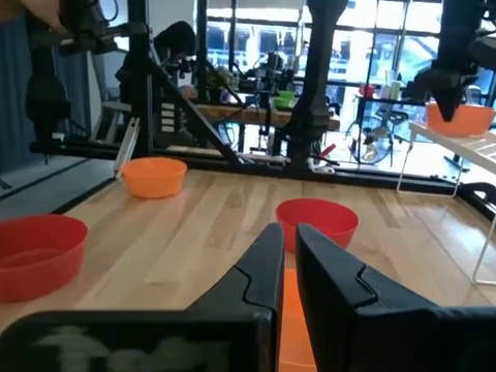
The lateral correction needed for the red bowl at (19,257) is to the left.
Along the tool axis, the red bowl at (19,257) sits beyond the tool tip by 24.1 cm.
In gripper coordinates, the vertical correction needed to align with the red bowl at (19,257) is 16.4 cm down.
